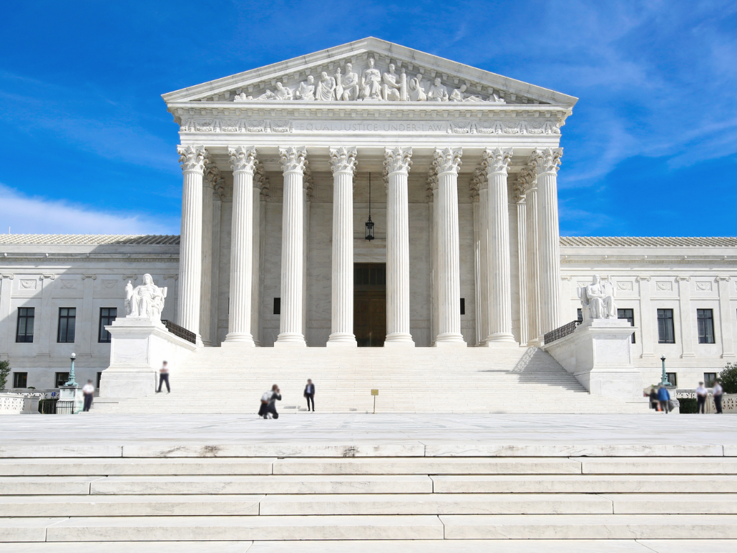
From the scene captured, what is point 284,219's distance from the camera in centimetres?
4153

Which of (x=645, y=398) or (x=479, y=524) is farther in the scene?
(x=645, y=398)

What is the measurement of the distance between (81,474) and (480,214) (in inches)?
1508

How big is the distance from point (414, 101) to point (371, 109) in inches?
106

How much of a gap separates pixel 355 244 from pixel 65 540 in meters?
40.6

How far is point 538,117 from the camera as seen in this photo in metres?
42.2

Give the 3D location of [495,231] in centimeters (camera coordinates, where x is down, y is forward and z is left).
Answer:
(-261, 4131, -735)

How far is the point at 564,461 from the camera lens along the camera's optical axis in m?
9.94

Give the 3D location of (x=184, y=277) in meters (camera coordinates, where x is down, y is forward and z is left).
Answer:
(0.04, 40.25, 10.34)

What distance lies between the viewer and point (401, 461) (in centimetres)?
1011

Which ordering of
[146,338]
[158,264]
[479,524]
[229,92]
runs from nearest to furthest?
[479,524] → [146,338] → [229,92] → [158,264]

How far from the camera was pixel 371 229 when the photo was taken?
47812 mm

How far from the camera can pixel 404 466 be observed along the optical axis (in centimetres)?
993

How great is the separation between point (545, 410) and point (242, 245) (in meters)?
19.9

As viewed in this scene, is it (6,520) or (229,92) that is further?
(229,92)

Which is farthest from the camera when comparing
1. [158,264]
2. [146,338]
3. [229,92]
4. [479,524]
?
[158,264]

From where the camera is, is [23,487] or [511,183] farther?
[511,183]

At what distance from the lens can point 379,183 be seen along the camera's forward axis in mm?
49875

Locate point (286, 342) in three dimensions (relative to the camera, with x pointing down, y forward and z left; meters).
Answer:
(3.64, 39.53, 4.53)

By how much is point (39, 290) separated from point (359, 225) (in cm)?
2244

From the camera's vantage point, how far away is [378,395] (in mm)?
30578

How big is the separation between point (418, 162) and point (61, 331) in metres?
26.6

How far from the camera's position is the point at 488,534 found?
8.48 m
